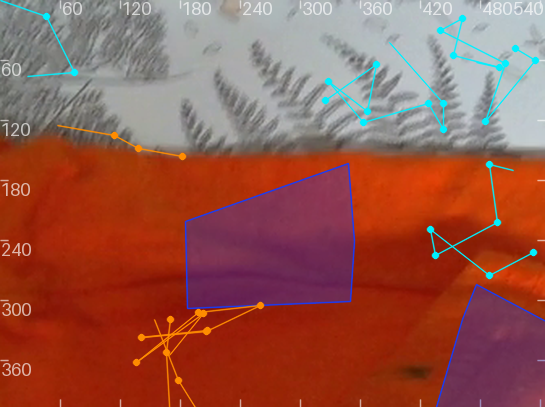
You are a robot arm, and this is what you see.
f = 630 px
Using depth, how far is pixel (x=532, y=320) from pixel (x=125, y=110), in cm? roughly 16.7 cm
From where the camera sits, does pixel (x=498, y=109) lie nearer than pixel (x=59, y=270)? nope
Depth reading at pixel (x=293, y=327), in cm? roughly 22.1 cm
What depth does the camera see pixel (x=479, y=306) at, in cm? roughly 22.4 cm
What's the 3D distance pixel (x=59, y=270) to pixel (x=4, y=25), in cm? roughly 10.4 cm
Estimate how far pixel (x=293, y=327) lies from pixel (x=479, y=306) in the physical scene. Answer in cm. roughly 6.6 cm
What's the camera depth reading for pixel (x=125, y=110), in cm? roughly 24.3 cm
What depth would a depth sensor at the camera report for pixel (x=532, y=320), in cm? roughly 22.0 cm
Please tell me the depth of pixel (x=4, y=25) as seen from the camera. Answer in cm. roughly 24.6 cm
